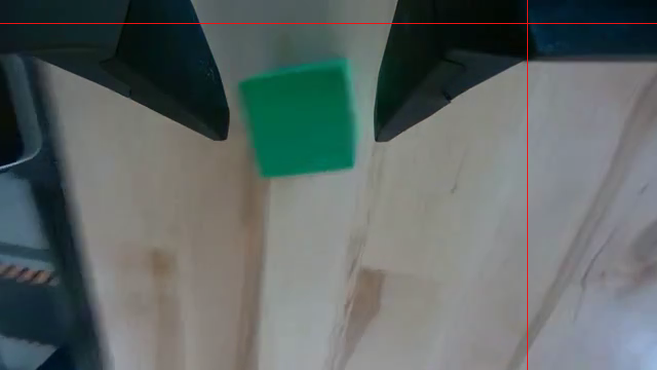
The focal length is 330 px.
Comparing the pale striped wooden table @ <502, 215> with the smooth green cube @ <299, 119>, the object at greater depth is the pale striped wooden table.
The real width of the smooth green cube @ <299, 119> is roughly 3.3 centimeters.
